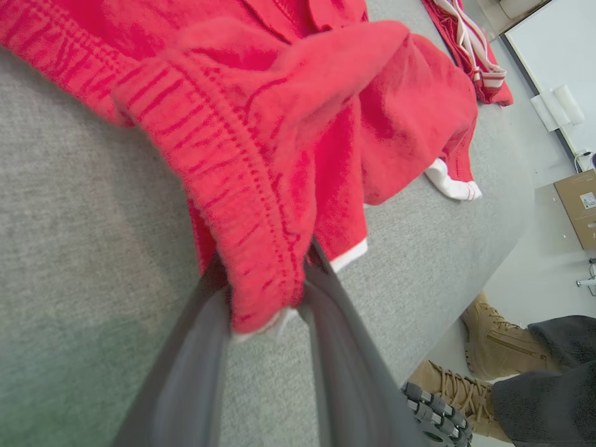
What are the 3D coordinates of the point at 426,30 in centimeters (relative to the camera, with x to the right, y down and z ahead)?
(15.4, -23.2, 36.6)

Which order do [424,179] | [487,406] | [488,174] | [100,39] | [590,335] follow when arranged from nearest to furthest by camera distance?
[100,39] → [424,179] → [488,174] → [487,406] → [590,335]

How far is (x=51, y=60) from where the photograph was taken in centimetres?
8.4

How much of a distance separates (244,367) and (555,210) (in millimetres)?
2534

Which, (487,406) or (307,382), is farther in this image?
(487,406)

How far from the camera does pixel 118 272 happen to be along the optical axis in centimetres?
8.8

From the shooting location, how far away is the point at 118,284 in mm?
88

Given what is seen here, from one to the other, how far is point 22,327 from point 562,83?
3.65 m

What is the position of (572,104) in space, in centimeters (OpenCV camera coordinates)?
(218.4, -94.9, 253.5)

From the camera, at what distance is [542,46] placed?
106.75 inches

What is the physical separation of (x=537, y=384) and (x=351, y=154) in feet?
2.38

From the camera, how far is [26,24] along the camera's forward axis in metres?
0.08

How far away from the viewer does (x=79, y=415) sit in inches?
3.00

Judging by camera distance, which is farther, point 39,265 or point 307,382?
point 307,382

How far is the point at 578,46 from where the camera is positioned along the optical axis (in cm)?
253.6

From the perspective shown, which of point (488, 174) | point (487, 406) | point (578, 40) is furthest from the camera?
point (578, 40)

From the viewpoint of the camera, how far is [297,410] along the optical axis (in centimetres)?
12.8

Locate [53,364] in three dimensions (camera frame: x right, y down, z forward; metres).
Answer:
(-0.066, 0.039, 0.074)

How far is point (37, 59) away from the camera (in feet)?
0.27

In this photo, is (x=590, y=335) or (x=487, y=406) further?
(x=590, y=335)

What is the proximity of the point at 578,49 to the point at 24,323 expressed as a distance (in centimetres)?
370.6

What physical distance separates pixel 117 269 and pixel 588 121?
3.58m

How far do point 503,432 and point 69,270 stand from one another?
78.2 cm
